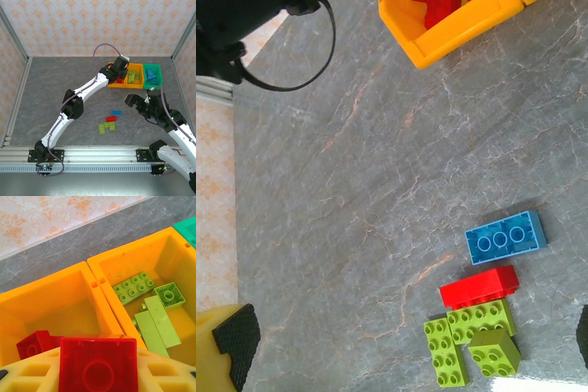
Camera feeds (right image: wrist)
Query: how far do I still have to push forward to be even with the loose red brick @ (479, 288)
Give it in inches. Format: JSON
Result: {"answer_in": 5.8}
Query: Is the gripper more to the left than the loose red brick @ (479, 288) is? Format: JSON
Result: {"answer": true}
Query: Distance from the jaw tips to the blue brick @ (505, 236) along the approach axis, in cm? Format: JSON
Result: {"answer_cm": 16.5}
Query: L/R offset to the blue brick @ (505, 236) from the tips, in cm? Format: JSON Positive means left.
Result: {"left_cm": -7.6}
